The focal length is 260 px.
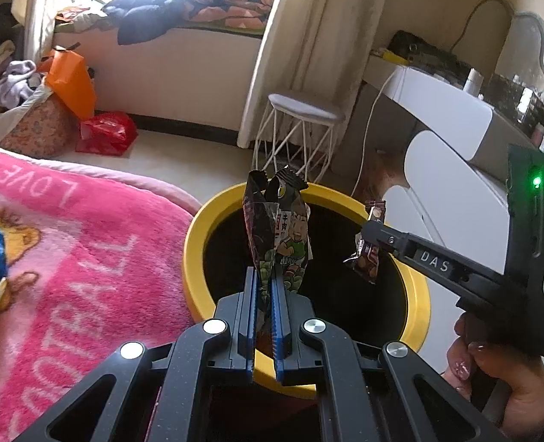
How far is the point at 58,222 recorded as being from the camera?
22.7cm

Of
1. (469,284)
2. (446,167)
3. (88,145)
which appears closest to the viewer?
(469,284)

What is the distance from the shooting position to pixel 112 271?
211 millimetres

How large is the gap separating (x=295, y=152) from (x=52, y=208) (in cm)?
129.8

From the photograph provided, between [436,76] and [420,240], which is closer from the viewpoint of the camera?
[420,240]

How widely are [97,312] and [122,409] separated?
0.584 ft

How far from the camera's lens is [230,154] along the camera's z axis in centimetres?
142.4

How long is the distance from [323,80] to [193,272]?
4.055ft

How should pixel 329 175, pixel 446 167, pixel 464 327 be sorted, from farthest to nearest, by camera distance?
pixel 329 175, pixel 446 167, pixel 464 327

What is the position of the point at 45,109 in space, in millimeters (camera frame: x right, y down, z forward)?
(-1099, -536, 842)

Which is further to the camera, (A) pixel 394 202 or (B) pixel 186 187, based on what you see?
(B) pixel 186 187

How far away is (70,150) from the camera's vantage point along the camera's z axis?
1.095 meters

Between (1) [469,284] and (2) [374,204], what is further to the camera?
(2) [374,204]

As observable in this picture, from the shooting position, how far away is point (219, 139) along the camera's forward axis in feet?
4.832

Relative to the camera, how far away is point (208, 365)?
0.065 meters

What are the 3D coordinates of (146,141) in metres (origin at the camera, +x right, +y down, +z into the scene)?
(-0.710, -0.451, 1.330)

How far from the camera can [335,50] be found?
1042mm

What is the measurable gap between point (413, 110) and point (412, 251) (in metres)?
0.750

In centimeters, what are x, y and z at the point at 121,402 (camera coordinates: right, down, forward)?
(-3.4, 4.3, 4.3)

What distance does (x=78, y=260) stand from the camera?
206 millimetres

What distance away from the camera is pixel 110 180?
29.8cm

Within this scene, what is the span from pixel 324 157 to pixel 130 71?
1169mm

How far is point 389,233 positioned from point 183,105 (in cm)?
143.7
